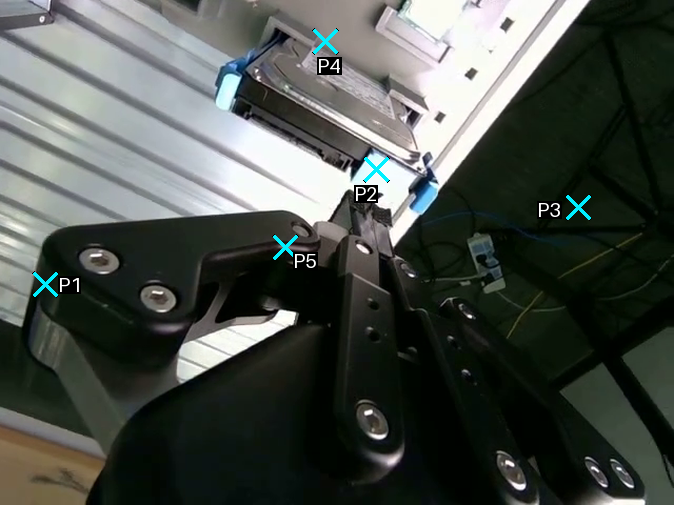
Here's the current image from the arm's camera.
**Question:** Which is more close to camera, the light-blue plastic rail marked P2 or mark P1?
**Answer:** For the light-blue plastic rail marked P2 versus mark P1, closer to the camera is mark P1.

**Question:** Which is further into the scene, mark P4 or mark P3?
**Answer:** Out of mark P4 and mark P3, the one further from the camera is mark P3.

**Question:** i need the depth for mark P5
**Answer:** The estimated depth of mark P5 from the camera is 10.6 centimeters.

